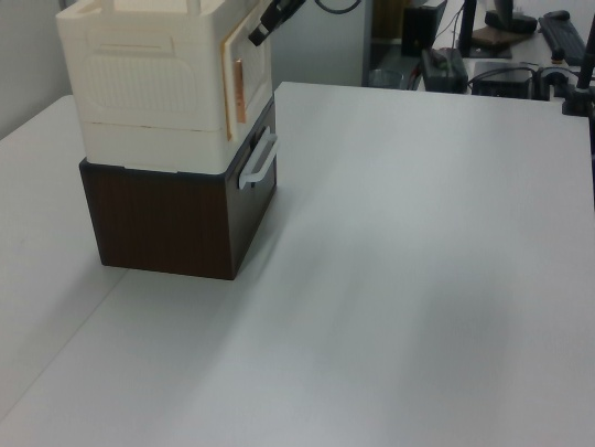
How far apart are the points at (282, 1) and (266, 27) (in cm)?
7.0
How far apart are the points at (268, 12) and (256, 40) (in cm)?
6.9
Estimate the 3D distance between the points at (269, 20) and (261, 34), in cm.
3.5
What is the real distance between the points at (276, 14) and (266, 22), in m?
0.04
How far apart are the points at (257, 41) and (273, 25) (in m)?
0.06
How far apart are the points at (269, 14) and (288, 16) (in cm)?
3.7
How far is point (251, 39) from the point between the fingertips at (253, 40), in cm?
0.8
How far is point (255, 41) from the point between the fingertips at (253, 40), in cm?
1.4
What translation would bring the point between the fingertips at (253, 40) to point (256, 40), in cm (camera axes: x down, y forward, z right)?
0.5, -1.5, 0.3
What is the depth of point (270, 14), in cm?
103.2
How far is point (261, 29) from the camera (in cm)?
108.5
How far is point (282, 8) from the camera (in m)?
1.01
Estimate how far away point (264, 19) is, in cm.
105.6
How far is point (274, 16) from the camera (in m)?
1.03
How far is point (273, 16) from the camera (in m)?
1.03
